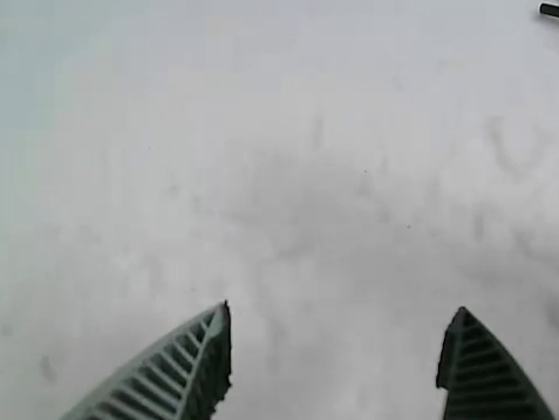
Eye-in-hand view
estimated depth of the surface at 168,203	0.226 metres
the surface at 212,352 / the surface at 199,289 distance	0.097 metres
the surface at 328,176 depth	0.220 metres
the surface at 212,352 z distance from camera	0.106 metres
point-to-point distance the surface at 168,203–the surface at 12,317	0.077 metres
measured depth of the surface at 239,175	0.228 metres
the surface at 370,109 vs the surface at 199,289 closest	the surface at 199,289
